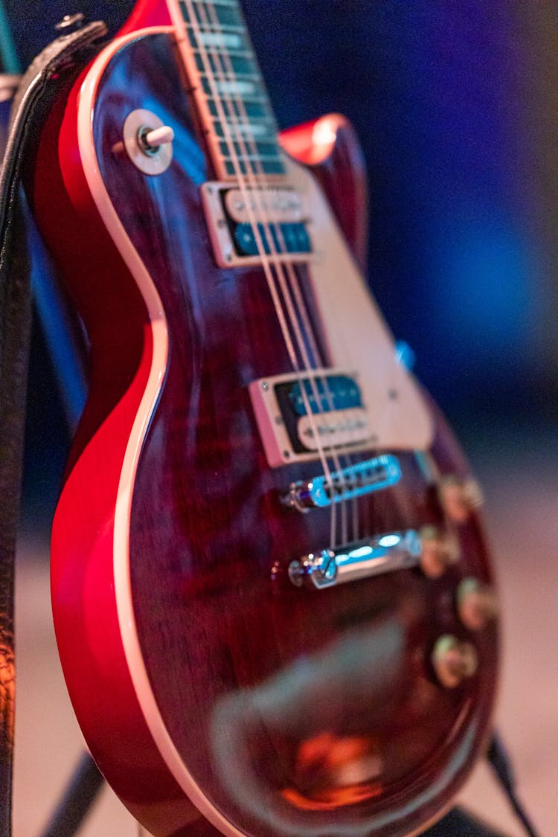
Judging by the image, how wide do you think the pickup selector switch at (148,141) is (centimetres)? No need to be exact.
3 centimetres
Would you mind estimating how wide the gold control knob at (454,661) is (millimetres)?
25 millimetres
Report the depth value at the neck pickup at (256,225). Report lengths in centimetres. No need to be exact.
60 centimetres
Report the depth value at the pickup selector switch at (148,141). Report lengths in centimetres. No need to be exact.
55 centimetres
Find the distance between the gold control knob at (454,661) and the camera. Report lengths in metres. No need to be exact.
0.62 metres
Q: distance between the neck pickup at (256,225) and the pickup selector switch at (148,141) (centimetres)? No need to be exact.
8 centimetres
